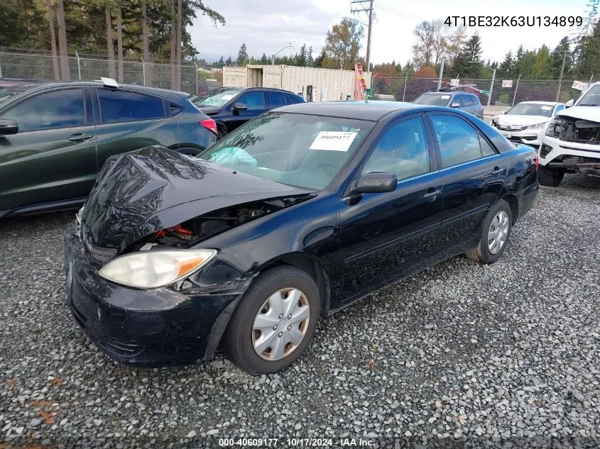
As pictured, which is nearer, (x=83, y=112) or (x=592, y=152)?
(x=83, y=112)

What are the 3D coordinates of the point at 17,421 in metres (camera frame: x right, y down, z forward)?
(-1.41, 0.98, 2.11)

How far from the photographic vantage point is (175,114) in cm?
561

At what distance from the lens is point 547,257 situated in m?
4.57

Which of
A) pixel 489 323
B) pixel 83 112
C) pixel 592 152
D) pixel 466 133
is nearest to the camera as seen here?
pixel 489 323

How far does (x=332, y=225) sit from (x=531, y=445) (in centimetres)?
155

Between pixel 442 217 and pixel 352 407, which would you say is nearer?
pixel 352 407

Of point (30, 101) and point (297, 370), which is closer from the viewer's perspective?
point (297, 370)

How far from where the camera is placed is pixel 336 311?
294 cm

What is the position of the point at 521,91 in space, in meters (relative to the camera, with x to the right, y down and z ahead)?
(15.16, -9.13, 28.95)

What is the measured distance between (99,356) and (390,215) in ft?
6.93

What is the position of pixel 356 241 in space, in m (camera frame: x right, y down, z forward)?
(0.38, 0.11, 2.81)

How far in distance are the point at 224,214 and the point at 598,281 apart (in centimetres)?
370

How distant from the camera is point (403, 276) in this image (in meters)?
3.34

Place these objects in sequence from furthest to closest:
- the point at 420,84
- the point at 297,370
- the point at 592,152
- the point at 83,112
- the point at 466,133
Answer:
the point at 420,84, the point at 592,152, the point at 83,112, the point at 466,133, the point at 297,370

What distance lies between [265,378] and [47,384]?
47.9 inches

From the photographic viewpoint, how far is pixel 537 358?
2.82 metres

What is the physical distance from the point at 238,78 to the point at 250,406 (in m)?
23.9

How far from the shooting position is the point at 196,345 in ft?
7.23

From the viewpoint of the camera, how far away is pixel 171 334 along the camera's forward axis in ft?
7.00

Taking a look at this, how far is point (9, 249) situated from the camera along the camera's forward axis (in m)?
4.15

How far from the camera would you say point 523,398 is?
2.44 m

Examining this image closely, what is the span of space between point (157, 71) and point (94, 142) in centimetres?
1879
